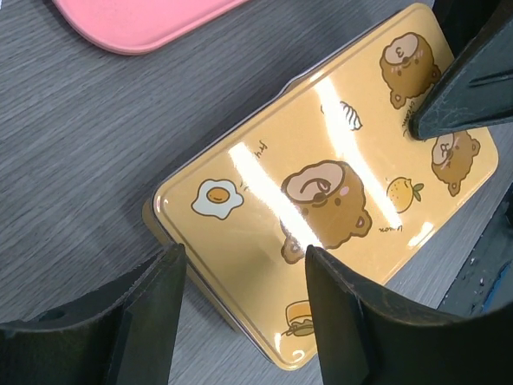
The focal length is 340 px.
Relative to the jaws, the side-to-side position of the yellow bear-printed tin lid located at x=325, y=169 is 1.6 inches right.
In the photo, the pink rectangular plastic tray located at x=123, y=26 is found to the left of the gripper.
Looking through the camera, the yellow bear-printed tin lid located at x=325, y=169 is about 6.7 inches away.
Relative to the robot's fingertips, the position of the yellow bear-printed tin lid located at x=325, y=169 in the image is higher.
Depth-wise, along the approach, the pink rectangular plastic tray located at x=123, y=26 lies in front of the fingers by 4.8 inches.
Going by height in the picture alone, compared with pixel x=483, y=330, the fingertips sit higher.
